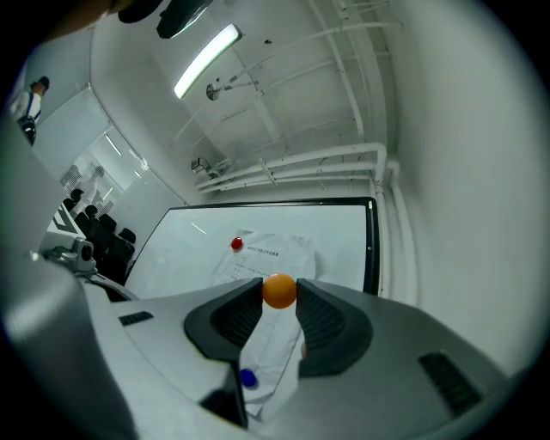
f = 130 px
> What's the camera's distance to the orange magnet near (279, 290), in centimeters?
10.5 centimeters.
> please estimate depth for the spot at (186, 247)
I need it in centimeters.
38.4 centimeters.
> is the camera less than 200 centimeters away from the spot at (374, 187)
Yes.
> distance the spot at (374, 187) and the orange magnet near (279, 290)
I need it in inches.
56.2 inches.
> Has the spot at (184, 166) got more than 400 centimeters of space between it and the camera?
No.
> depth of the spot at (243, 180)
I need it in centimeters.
198.5 centimeters.
